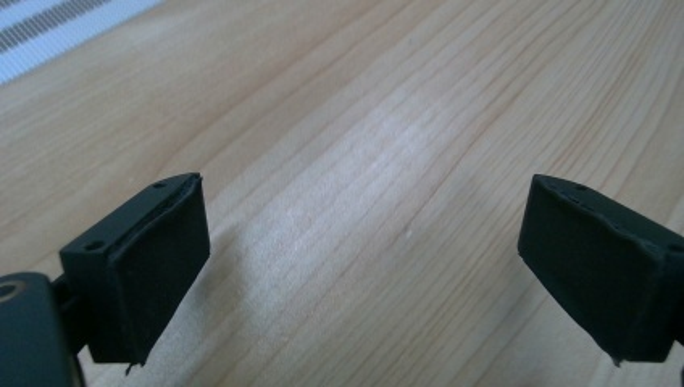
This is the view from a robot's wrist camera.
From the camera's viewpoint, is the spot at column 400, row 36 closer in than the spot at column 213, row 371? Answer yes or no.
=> No.
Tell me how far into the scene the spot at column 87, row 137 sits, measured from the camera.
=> About 0.124 metres.
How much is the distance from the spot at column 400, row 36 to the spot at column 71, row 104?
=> About 0.133 metres.
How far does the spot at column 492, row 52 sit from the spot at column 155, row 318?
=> About 0.157 metres.
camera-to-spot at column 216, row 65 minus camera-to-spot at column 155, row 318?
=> About 0.069 metres.
